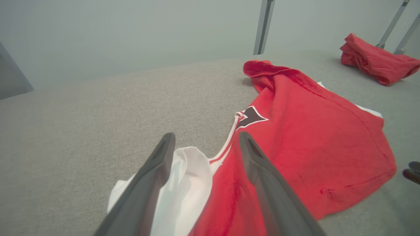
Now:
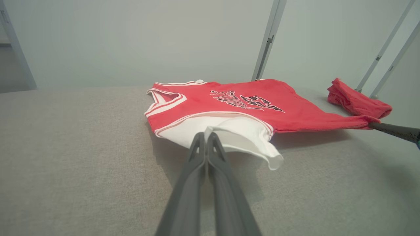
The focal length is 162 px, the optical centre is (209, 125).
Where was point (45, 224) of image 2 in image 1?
out of view
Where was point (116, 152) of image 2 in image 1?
[87, 156]
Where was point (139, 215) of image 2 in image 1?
hidden
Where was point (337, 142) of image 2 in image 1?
hidden
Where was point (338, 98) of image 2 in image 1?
[353, 58]
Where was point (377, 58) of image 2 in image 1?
[404, 4]
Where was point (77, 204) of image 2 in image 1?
[45, 218]
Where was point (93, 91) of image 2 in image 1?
[74, 89]
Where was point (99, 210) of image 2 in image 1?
[65, 224]
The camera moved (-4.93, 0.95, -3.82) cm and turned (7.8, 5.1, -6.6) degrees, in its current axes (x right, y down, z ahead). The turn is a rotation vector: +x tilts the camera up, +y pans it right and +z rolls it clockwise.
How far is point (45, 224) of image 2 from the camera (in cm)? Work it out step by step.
In image 1: out of view, so can't triangulate
Depth by eye: about 14.0 cm
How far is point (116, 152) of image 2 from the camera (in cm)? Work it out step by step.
In image 1: (87, 156)
Lens distortion: small
Corrected for the turn = (87, 156) rotated by (-7.8, -5.1, 6.6) degrees = (54, 166)
Disparity in x = 54 - 116 = -62 px
Pixels from centre = 54 - 209 = -155 px
Depth = (focal length * move right - pixels from centre * move ahead) / disparity = (162 * (-4.93) - (-155) * (-3.82)) / (-62) = (-798.66 - 592.1) / (-62) = -1390.76 / (-62) = 22.4 cm
